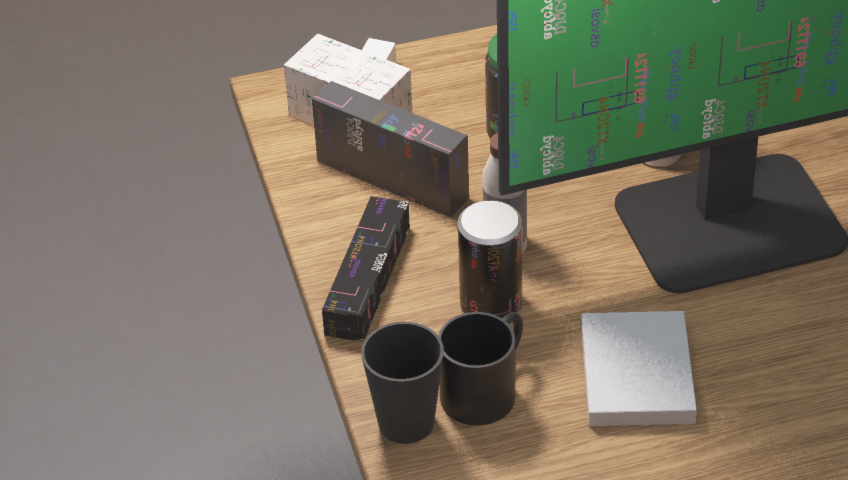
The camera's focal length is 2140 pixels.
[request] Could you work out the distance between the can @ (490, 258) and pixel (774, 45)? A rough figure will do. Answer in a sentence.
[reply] It's about 0.4 m.
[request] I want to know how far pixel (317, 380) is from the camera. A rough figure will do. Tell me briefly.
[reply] Close to 3.3 m.
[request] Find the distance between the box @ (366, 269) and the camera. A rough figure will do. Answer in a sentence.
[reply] It's 2.3 m away.
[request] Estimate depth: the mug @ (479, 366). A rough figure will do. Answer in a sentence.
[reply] The camera is 2.1 m from the mug @ (479, 366).
